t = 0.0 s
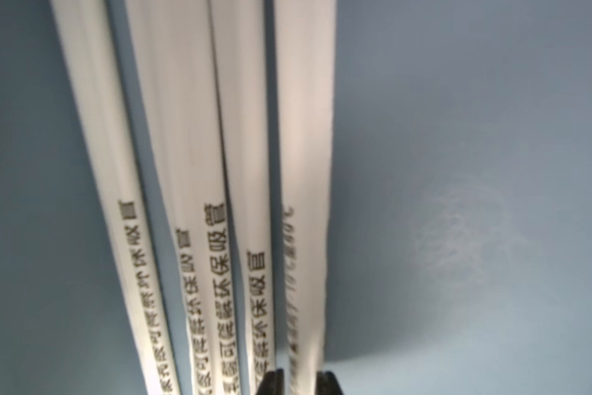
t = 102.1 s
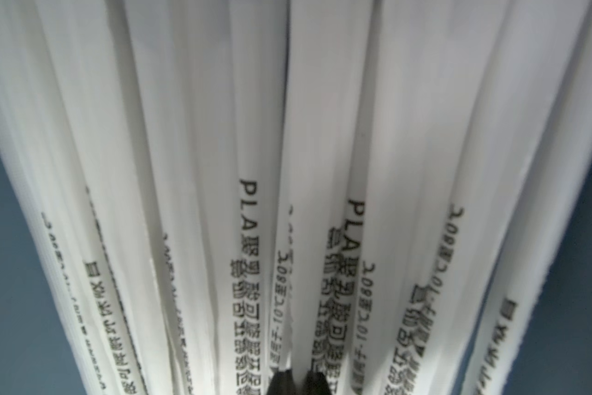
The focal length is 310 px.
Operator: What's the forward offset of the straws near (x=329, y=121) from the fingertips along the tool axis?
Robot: Roughly 0.7cm.
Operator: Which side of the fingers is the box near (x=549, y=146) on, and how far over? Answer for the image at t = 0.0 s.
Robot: Right by 5.4cm.
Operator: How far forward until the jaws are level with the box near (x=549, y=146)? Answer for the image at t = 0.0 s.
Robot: Roughly 0.7cm.
